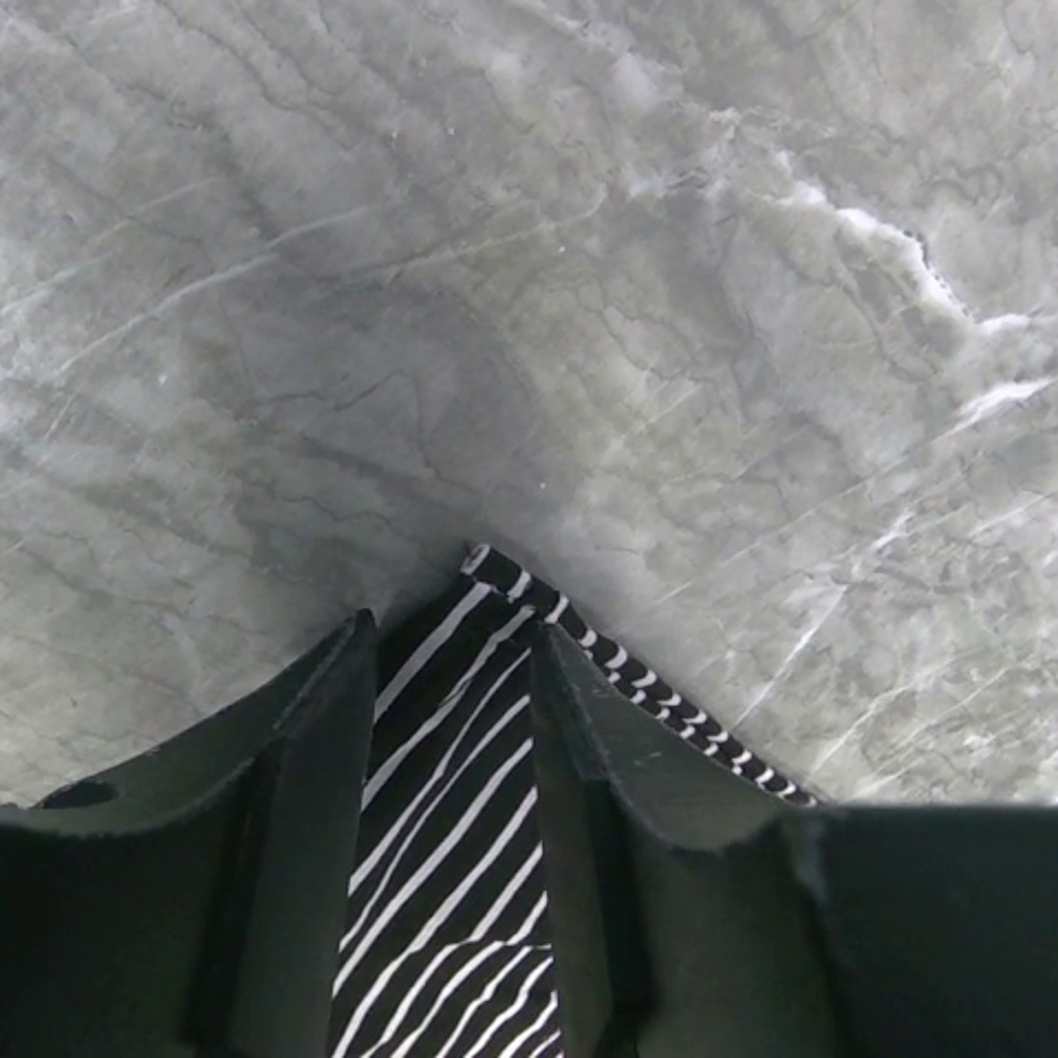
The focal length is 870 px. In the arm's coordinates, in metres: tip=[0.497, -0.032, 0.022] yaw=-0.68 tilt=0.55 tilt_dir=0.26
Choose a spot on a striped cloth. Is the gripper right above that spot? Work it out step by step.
Striped cloth: at (446, 948)
Spot straight below the gripper: (438, 618)
Gap right in the image ≈ 0.003 m
Gap up in the image ≈ -0.099 m
Image right, in the arm's axes = (cos(yaw), sin(yaw)) = (cos(-0.68), sin(-0.68)) = (0.778, -0.629)
Image up, in the arm's axes = (-sin(yaw), cos(yaw)) = (0.629, 0.778)
Move = gap right × image right + gap up × image up = 0.003 × (0.778, -0.629) + (-0.099) × (0.629, 0.778) = (-0.060, -0.079) m
Target = tip + move = (0.497, -0.032) + (-0.060, -0.079) = (0.437, -0.111) m
Distance to move = √((-0.060)² + (-0.079)²) = 0.099 m
Lined up (within 0.02 m)? 0.099 ≥ 0.02, so no
